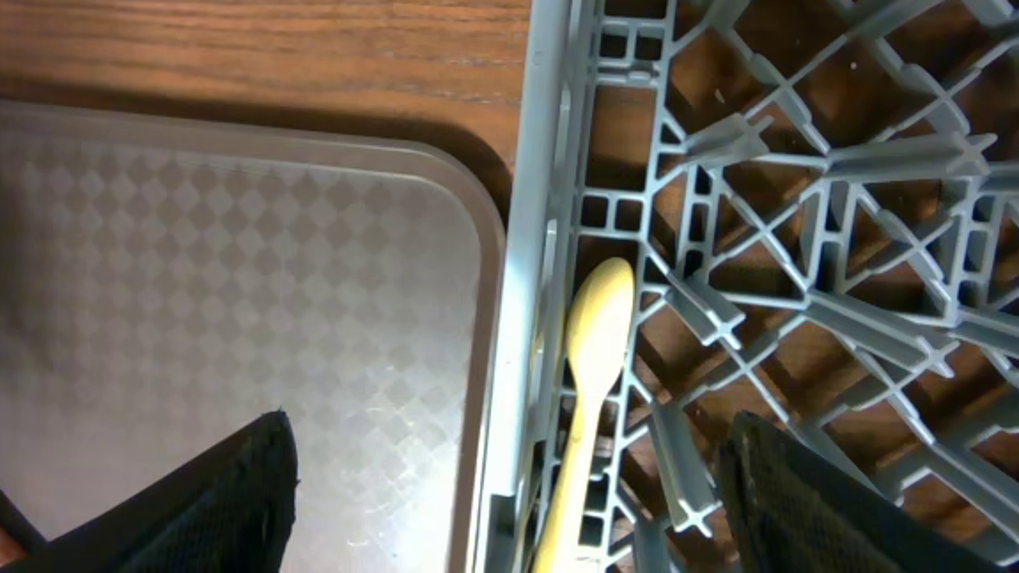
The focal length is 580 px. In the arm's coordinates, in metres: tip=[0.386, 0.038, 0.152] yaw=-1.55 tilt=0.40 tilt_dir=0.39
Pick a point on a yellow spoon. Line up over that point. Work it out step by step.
Yellow spoon: pixel (599, 321)
Where the gripper would land: (536, 368)
Offset right in the image ≈ 0.017 m
Offset up in the image ≈ 0.003 m
Image right, in the arm's axes = (cos(yaw), sin(yaw)) = (cos(-1.55), sin(-1.55)) = (0.021, -1.000)
Image up, in the arm's axes = (-sin(yaw), cos(yaw)) = (1.000, 0.021)
Move = offset right · image right + offset up · image up = 0.017 · (0.021, -1.000) + 0.003 · (1.000, 0.021) = (0.003, -0.017) m
Target = tip + move = (0.386, 0.038) + (0.003, -0.017) = (0.389, 0.021) m
Distance to move = √(0.003² + (-0.017)²) = 0.017 m
Lined up already (within 0.02 m)? 0.017 < 0.02, so yes
